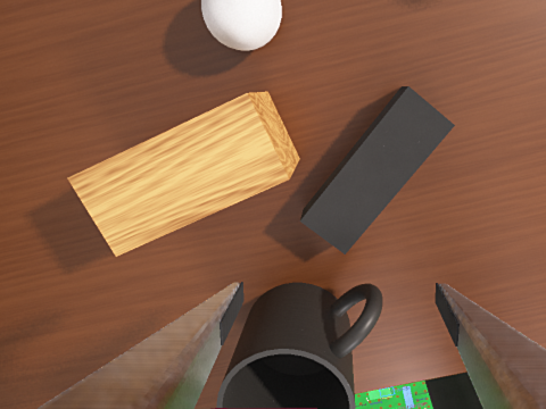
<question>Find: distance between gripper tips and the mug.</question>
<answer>0.111 m</answer>
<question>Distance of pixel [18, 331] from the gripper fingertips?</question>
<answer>0.293 m</answer>
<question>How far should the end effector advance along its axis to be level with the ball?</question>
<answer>0.106 m</answer>
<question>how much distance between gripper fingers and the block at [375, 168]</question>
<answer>0.125 m</answer>
